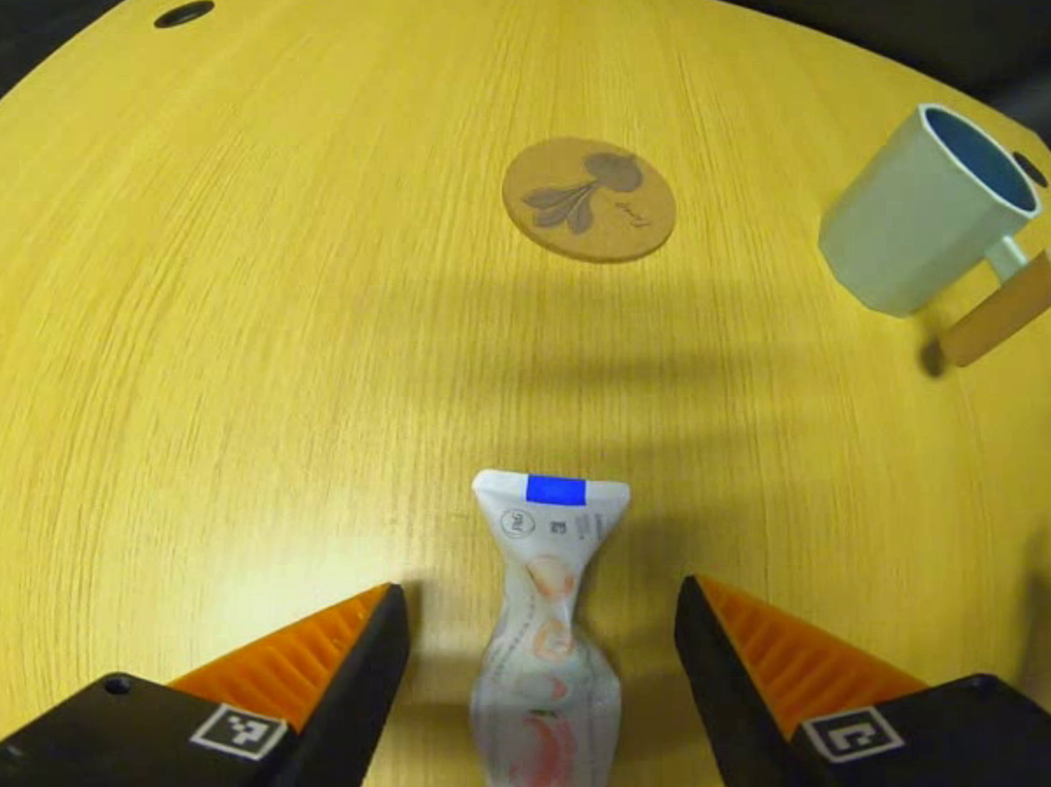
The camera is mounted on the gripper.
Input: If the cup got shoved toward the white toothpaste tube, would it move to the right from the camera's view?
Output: No.
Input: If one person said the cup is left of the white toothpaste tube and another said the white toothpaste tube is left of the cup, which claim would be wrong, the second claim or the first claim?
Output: The first claim.
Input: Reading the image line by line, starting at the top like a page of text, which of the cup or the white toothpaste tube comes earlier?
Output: The cup.
